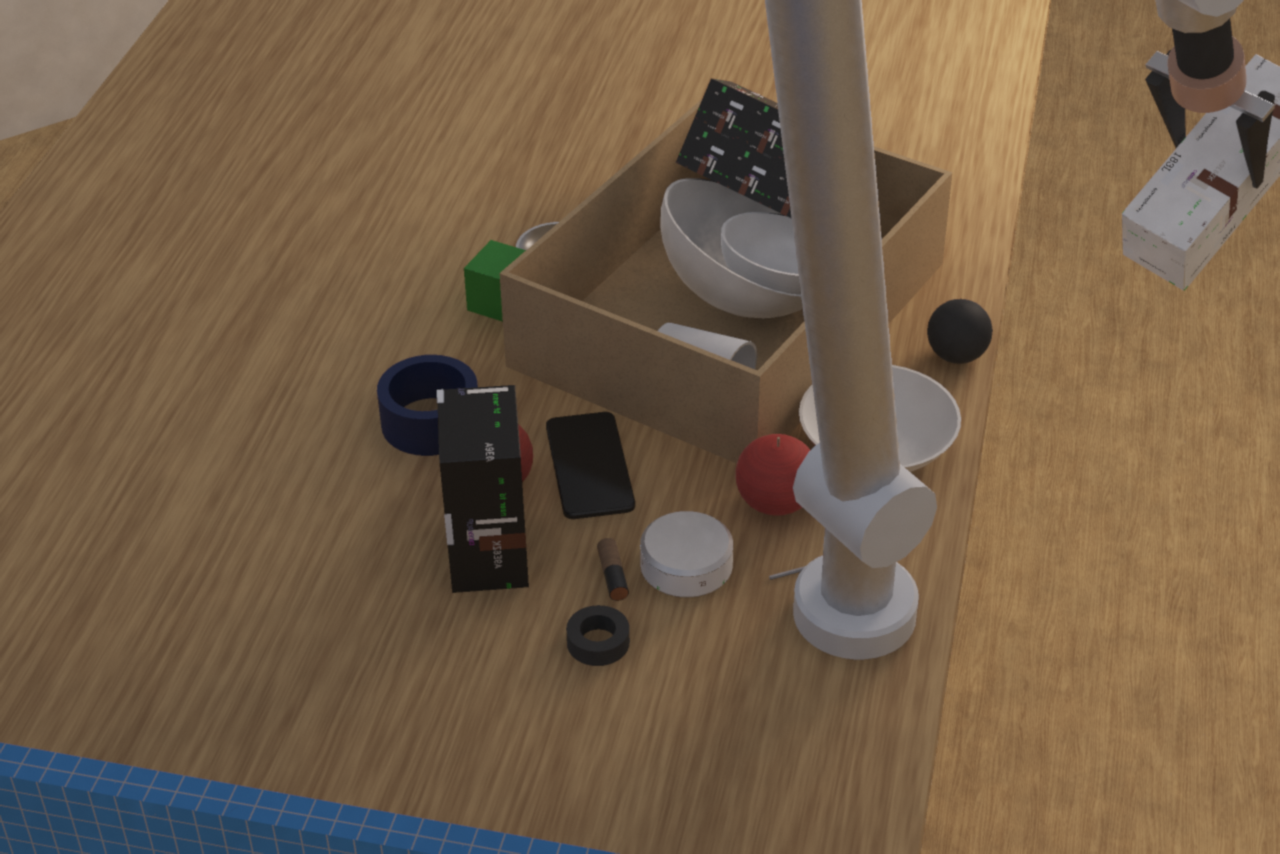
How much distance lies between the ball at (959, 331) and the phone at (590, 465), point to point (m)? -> The distance of the ball at (959, 331) from the phone at (590, 465) is about 0.40 m.
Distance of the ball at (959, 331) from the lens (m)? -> The camera is separated from the ball at (959, 331) by 2.08 m.
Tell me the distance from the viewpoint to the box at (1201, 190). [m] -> The photo places the box at (1201, 190) at a depth of 1.76 m.
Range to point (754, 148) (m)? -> The camera's distance to point (754, 148) comes out to 2.14 m.
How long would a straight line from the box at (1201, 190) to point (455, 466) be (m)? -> As the crow flies, the box at (1201, 190) to point (455, 466) is 0.68 m.
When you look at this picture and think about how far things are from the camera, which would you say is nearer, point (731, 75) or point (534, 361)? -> Comparing point (731, 75) and point (534, 361), the smaller distance from the camera belongs to point (534, 361).
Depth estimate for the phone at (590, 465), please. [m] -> The camera sees the phone at (590, 465) at a depth of 2.00 m.
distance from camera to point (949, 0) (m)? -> Point (949, 0) appears at a camera distance of 2.68 m.
